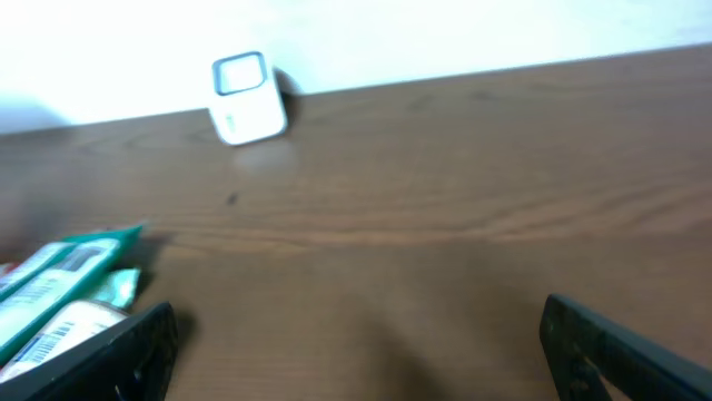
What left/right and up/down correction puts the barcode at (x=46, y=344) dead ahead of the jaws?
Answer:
Left: 16.9cm / down: 8.4cm.
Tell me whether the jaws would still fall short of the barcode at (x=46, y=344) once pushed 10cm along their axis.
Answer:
No.
